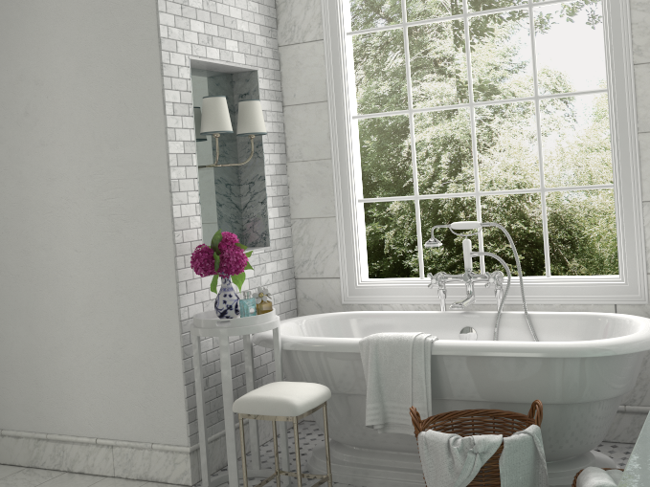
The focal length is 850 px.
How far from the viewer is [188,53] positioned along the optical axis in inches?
179

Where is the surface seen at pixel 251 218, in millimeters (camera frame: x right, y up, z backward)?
(-458, 156, -5287)

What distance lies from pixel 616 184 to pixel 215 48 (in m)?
2.35

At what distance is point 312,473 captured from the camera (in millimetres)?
4537

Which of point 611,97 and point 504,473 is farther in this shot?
point 611,97

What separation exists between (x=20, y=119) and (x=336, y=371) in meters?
2.31

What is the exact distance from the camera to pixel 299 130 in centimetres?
539

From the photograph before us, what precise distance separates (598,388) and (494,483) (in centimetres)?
76

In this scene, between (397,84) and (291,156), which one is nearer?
(291,156)

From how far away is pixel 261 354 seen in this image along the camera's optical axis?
514 cm

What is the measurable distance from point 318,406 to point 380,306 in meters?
1.41

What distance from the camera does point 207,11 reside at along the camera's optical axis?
4713 mm

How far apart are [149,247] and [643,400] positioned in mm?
2764

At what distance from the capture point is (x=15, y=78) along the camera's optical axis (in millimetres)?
4831

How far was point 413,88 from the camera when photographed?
10.4 meters

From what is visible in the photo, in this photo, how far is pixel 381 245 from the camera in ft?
35.4

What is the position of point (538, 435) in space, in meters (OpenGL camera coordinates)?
(0.85, -0.76, -3.39)

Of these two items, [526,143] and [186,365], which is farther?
[526,143]

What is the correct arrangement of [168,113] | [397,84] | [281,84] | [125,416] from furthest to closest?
[397,84] → [281,84] → [125,416] → [168,113]

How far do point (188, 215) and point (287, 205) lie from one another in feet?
3.48

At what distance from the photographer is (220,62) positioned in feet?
15.8

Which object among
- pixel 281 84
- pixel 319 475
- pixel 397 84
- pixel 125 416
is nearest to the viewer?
pixel 319 475

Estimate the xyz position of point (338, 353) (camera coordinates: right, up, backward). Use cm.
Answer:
(7, -54, -421)
